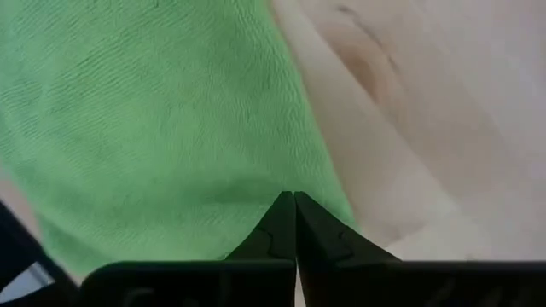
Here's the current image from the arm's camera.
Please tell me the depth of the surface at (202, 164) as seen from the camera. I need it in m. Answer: roughly 0.141 meters
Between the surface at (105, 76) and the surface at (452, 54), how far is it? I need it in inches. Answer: roughly 6.2 inches
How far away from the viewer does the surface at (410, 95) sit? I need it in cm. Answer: roughly 11.1 centimeters
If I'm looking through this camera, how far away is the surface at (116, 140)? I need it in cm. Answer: roughly 15.1 centimeters
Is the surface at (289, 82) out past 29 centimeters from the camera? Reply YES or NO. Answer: NO
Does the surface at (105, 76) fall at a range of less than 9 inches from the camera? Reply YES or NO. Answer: YES
